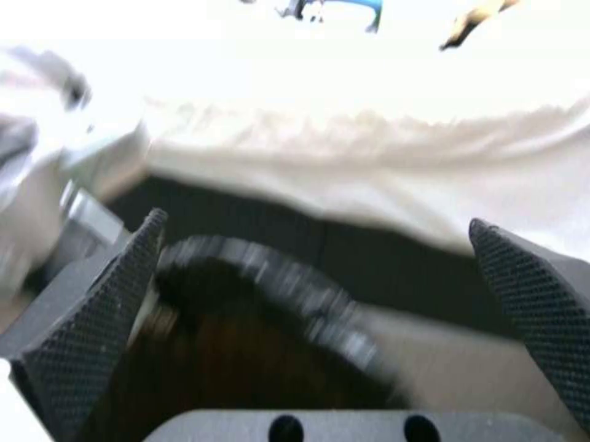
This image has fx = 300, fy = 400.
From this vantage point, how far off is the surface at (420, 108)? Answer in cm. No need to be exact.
45 centimeters.
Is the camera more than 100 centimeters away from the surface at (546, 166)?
No.
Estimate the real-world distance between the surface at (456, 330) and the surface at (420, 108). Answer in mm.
356 millimeters.
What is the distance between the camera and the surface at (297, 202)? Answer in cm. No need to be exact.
53 centimeters.
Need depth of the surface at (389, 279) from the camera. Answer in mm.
576 millimeters.
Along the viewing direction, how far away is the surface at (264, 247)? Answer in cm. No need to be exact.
57 centimeters.
